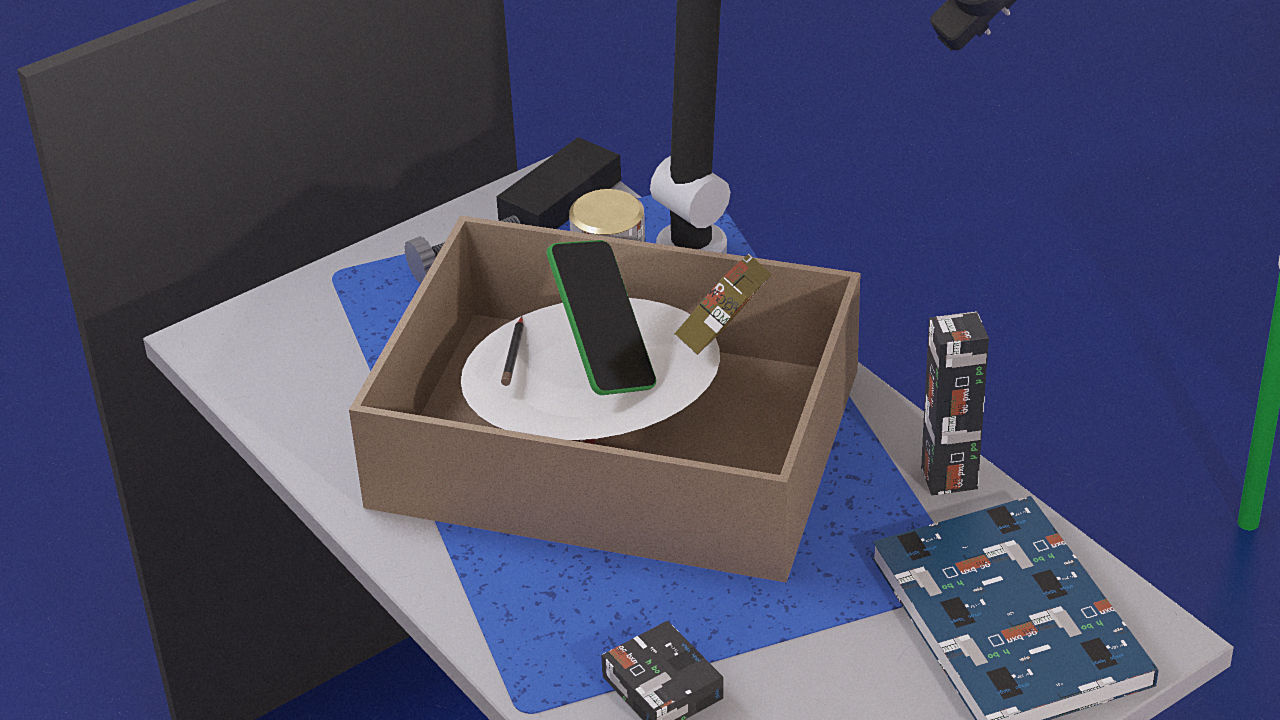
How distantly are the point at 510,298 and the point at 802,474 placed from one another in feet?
1.39

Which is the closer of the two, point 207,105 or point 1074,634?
point 1074,634

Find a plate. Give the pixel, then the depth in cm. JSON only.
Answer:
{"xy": [563, 384], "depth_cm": 223.2}

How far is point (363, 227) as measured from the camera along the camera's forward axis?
2.73 meters

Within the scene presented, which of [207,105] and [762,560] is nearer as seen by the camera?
[762,560]

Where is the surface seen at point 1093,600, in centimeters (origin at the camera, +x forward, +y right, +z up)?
(206.2, 38.9, -20.6)

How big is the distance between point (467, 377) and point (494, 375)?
0.03 meters

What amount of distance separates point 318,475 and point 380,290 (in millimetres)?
280

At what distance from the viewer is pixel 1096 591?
207.0cm

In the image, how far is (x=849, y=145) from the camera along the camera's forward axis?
13.005 feet

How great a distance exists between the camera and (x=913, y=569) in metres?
2.10

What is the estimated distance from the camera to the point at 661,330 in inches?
89.87

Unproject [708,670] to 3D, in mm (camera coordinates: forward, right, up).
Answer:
(2006, 57, -259)

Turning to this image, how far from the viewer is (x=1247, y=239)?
3729 mm

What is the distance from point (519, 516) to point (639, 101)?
2.01 meters

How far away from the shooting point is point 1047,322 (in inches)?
141.34

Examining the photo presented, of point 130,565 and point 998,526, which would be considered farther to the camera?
point 130,565

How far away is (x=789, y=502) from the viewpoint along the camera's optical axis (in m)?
2.07
